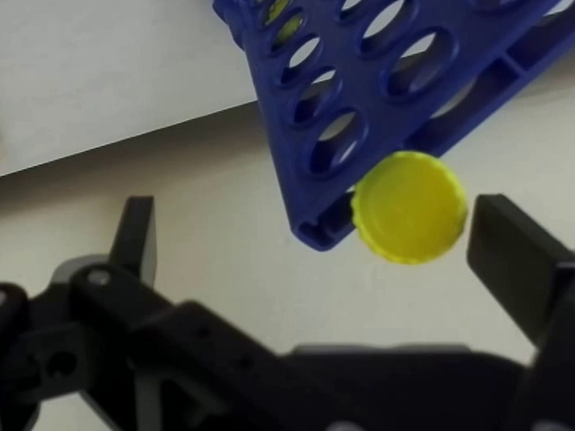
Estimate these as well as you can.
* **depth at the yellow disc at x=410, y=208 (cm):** 16.5
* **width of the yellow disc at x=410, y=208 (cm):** 3.0
